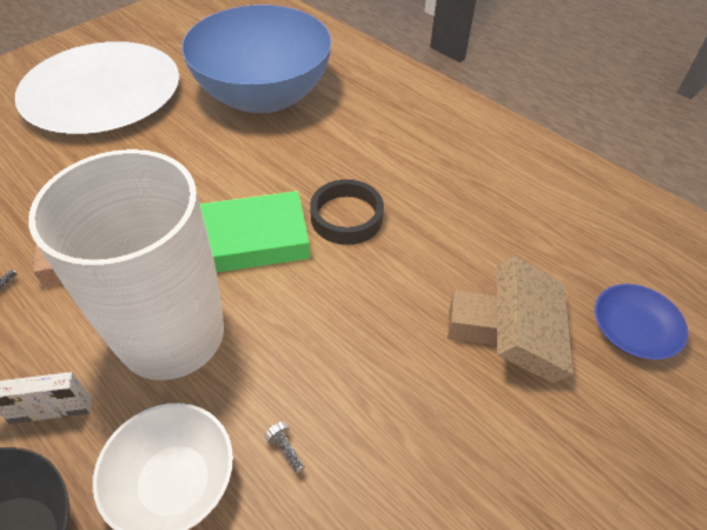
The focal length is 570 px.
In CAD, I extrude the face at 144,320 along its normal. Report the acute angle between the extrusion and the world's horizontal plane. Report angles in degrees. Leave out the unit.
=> 2
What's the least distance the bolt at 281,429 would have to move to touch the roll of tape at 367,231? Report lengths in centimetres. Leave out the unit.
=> 24.3
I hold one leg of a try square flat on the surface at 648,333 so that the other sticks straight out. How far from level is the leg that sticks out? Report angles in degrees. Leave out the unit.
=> 90
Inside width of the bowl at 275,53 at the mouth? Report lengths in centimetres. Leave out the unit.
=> 21.1
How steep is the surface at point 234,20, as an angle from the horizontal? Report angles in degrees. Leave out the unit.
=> 78
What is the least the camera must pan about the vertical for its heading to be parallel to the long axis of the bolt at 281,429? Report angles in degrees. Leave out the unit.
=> 36
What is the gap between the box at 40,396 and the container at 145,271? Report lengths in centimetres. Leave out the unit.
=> 3.9
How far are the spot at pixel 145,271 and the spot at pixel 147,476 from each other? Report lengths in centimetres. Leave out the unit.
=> 20.6
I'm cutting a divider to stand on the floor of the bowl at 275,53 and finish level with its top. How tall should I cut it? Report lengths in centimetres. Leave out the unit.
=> 9.2
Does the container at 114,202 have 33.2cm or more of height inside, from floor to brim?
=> No.
